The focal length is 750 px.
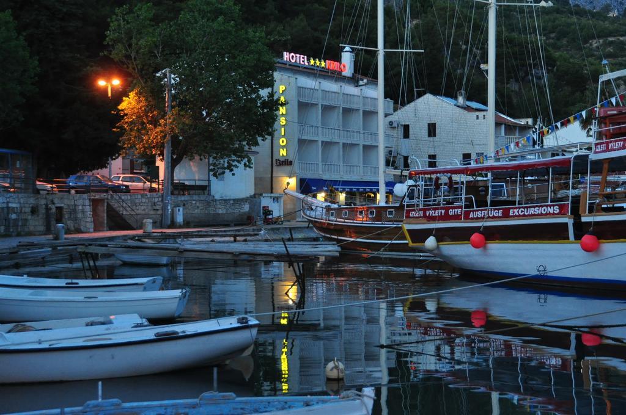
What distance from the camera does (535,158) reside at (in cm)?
2939

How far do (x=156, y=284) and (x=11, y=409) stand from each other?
8090mm

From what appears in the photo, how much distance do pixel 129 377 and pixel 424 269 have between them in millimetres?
20900

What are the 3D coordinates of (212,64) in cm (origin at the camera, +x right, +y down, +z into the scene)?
(-570, -809, 4262)

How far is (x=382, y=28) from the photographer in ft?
127

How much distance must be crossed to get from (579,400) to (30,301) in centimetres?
1091

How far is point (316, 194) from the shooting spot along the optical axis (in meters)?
53.4

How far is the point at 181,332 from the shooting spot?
40.0 ft

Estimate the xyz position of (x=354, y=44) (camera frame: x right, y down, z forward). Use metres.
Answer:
(4.34, -17.20, 79.12)

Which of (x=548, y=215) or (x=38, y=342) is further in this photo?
(x=548, y=215)

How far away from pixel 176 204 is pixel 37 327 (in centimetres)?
3109

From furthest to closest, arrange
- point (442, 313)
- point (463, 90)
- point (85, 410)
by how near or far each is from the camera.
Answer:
point (463, 90) → point (442, 313) → point (85, 410)

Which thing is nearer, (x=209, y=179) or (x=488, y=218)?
(x=488, y=218)

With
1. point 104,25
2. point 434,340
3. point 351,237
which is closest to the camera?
point 434,340

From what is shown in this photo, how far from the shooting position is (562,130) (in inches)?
2216

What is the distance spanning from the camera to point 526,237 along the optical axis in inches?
944

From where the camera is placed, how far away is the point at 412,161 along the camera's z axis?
184 feet

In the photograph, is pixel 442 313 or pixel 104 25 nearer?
pixel 442 313

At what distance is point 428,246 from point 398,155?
31.9 metres

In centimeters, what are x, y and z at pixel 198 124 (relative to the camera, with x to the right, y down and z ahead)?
(-640, -469, 4225)

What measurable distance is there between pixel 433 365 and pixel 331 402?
5063 millimetres

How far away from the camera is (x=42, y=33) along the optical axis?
142 feet

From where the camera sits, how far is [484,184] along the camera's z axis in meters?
31.2
